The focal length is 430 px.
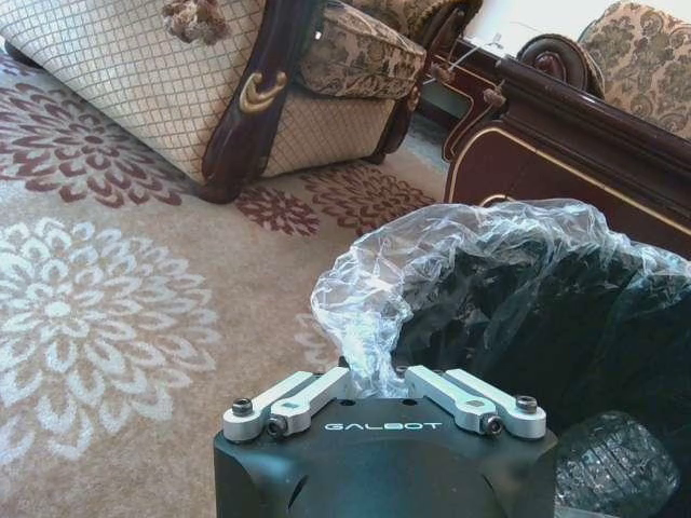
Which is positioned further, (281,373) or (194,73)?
(194,73)

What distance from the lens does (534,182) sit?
2.406ft

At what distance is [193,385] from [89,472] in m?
0.157

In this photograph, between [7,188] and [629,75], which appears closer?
[7,188]

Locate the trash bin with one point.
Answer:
(518, 313)

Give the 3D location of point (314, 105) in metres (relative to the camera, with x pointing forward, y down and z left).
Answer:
(1.066, -0.402, 0.081)

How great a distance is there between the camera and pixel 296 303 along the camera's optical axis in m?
0.810

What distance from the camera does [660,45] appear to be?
1976 mm

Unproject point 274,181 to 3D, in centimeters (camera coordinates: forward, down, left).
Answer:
(119.3, -23.4, 20.2)

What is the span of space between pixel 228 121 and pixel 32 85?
65.6 cm

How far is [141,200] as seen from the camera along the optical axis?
88.6cm

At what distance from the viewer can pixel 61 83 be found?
45.76 inches

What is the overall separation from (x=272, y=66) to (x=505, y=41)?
147.7cm

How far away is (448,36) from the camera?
1.451m

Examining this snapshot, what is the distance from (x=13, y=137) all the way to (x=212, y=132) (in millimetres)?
430

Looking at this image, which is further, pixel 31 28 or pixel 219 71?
pixel 31 28

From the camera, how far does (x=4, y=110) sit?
95.3 cm

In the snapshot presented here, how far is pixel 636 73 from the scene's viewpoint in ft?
6.645
